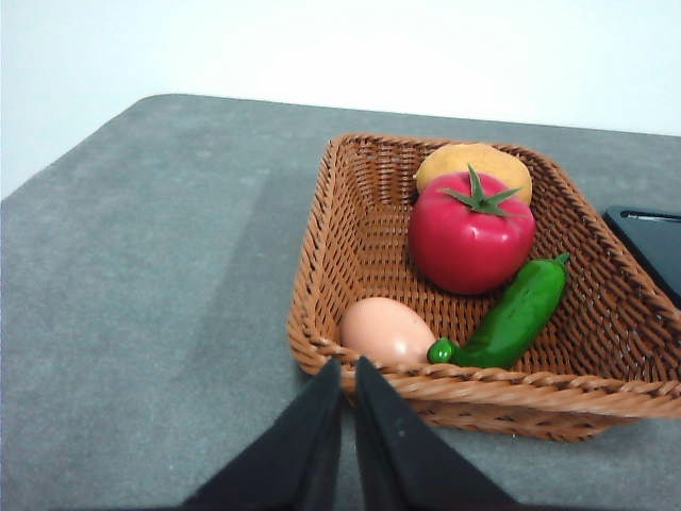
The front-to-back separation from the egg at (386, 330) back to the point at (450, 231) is 4.7 cm.
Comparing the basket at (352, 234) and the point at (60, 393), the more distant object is the basket at (352, 234).
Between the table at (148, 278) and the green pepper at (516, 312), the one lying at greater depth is the table.
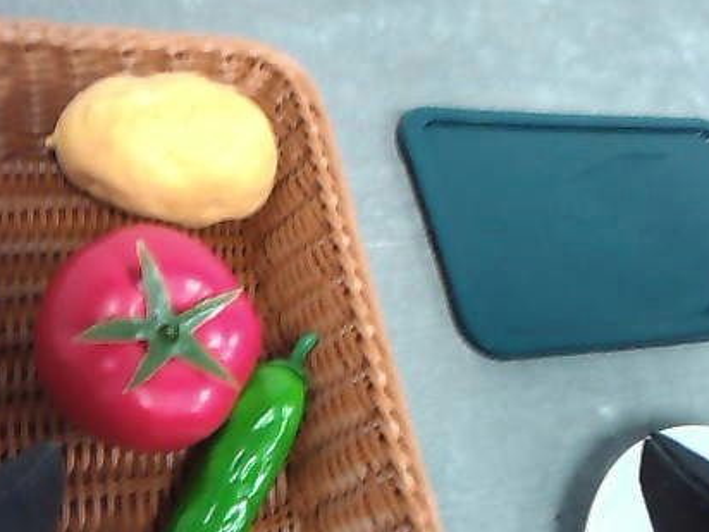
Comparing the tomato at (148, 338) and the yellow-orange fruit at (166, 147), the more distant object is the yellow-orange fruit.
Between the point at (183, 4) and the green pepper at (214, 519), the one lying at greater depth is the point at (183, 4).
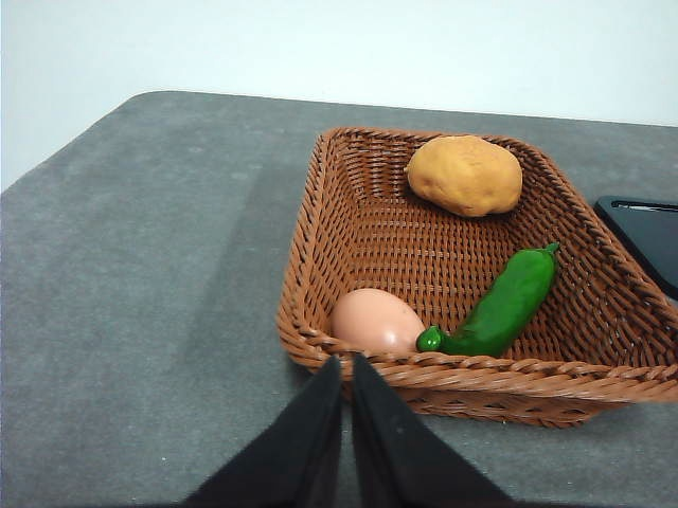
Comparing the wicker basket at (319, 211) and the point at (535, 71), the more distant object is the point at (535, 71).
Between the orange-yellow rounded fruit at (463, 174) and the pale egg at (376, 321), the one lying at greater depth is the orange-yellow rounded fruit.
